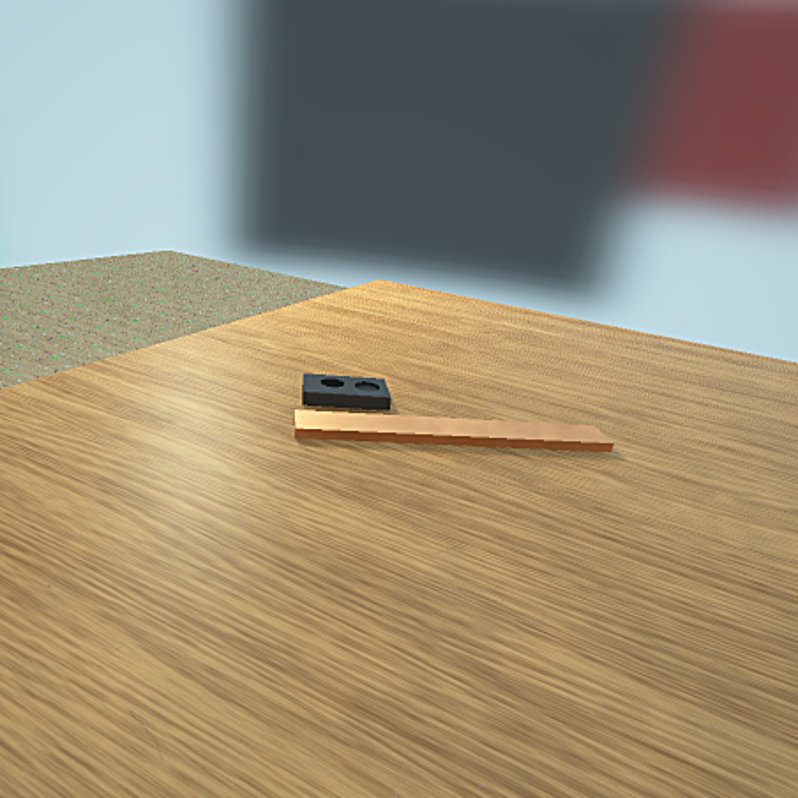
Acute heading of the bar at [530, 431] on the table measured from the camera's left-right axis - 11°
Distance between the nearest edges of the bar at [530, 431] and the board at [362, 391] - 1.1 inches
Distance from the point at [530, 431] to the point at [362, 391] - 5.7 inches
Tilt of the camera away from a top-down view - 68°
